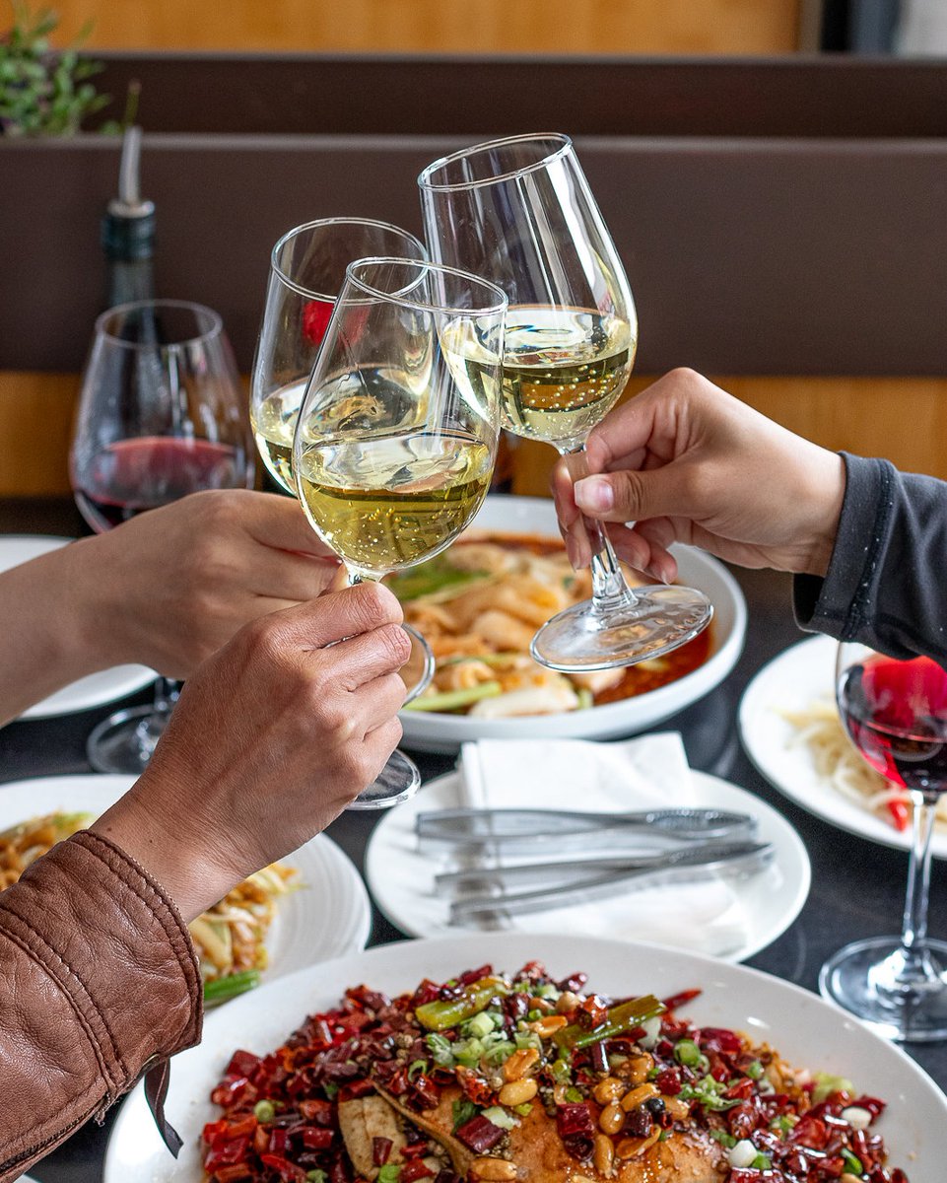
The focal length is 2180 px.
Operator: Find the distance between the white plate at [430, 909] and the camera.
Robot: 846 millimetres
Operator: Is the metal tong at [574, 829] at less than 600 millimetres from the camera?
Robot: no
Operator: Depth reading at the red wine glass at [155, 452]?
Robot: 1006 millimetres
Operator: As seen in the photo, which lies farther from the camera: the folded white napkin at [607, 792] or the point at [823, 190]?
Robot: the point at [823, 190]
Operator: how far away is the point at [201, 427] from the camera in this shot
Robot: 1000 millimetres
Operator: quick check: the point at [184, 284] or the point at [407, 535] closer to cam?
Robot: the point at [407, 535]
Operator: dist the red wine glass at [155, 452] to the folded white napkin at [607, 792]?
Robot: 267 millimetres
